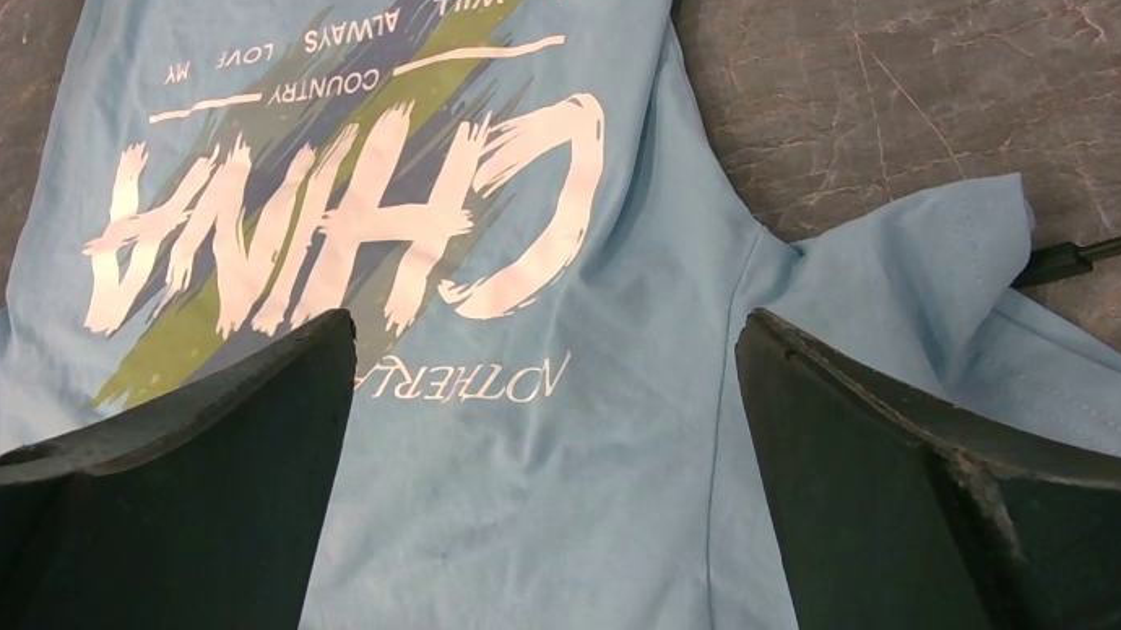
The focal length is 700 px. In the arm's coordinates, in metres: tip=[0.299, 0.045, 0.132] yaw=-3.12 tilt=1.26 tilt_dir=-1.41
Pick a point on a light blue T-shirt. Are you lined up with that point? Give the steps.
Light blue T-shirt: pixel (376, 130)
Going straight down, the gripper lands at: (678, 391)
Gap right in the picture ≈ -0.145 m
Gap up in the picture ≈ 0.136 m
Picture right, in the arm's axes = (cos(yaw), sin(yaw)) = (cos(-3.12), sin(-3.12)) = (-1.000, -0.022)
Picture up, in the arm's axes = (-sin(yaw), cos(yaw)) = (0.022, -1.000)
Move = gap right × picture right + gap up × picture up = -0.145 × (-1.000, -0.022) + 0.136 × (0.022, -1.000) = (0.148, -0.133) m
Target = tip + move = (0.299, 0.045) + (0.148, -0.133) = (0.447, -0.088) m
Distance to move = √(0.148² + (-0.133)²) = 0.199 m
Lined up (within 0.02 m)? 0.199 ≥ 0.02, so no
